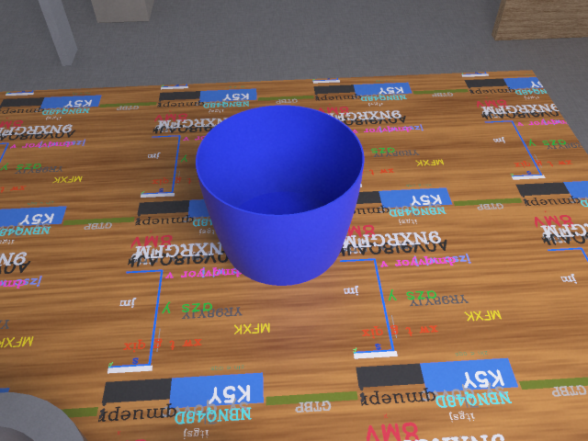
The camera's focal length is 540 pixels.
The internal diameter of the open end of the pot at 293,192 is 103mm.
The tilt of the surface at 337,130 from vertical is 2°.
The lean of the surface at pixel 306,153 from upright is 7°.
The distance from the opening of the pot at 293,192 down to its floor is 75mm.
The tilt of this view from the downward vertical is 42°.
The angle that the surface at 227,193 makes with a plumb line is 9°.
